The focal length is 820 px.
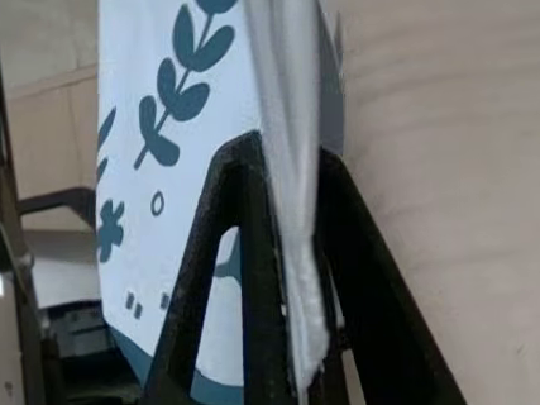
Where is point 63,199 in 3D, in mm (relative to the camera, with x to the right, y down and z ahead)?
(-238, -5, 925)

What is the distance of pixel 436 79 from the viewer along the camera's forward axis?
12.45 inches

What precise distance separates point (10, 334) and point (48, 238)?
41.9 centimetres

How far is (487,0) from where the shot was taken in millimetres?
323

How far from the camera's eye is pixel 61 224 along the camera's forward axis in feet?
3.007

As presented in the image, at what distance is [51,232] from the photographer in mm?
894

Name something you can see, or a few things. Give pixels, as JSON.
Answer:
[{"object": "bag", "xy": [176, 47]}]

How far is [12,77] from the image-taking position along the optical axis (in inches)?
50.05

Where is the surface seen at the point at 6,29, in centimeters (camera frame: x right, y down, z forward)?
(-43.2, -28.5, 130.0)

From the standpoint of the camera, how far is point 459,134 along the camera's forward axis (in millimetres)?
308

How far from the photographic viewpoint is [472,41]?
0.319 m

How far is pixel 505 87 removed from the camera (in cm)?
31.1

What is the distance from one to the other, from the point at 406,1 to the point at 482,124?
60 millimetres
